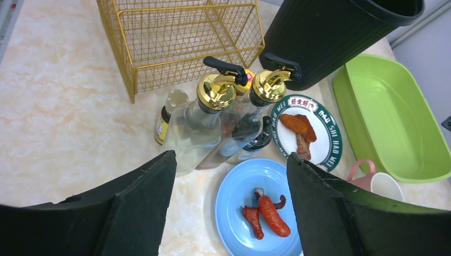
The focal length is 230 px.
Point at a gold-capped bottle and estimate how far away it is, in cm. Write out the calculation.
Location: (194, 130)
Edge pixels: (178, 106), (221, 126)
Size in pixels = √((221 - 178)² + (126 - 106)²) = 47 px
True size ≈ 5.6 cm
Distance = focal length · true size / size in pixels = 230 · 5.6 / 47 = 27.4 cm
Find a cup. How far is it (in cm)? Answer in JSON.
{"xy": [376, 182], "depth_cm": 47.4}
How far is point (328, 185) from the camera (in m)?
0.090
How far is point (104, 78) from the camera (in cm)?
44.1
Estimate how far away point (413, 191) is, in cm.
61.5
